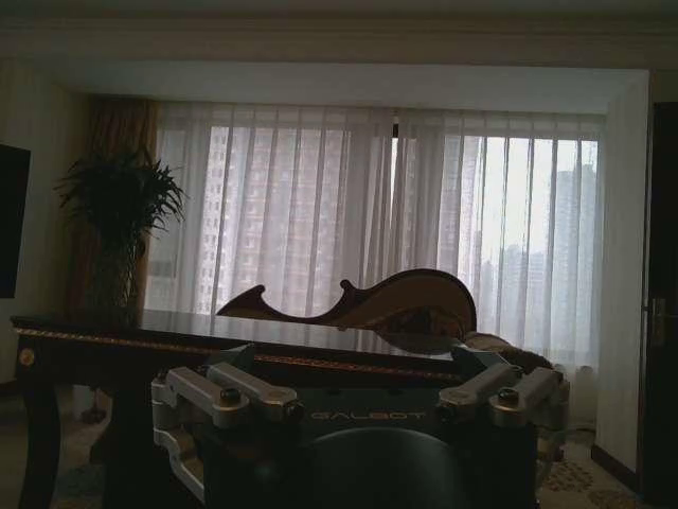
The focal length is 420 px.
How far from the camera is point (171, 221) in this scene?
339.9 cm

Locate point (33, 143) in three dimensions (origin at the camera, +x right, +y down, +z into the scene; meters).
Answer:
(-2.086, -0.780, 2.841)

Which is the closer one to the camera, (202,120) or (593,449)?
(593,449)

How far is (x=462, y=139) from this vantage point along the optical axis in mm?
3210

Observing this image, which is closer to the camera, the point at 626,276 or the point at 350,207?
the point at 626,276

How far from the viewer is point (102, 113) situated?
3322 mm

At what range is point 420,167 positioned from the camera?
10.612 feet

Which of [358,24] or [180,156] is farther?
[180,156]

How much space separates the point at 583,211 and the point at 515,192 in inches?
20.08

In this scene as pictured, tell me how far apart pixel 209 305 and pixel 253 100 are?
163.5 cm

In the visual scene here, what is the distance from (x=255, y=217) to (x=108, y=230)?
1077 millimetres

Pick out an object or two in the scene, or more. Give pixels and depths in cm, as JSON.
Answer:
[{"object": "table", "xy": [160, 346], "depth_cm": 95.7}]

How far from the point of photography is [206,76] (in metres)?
2.74

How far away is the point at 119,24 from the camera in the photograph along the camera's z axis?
8.332 ft

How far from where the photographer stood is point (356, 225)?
3229mm

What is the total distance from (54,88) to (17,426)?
89.86 inches

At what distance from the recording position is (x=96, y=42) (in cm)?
255.2

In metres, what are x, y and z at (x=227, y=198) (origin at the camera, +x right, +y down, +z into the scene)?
(-0.864, -0.464, 3.340)
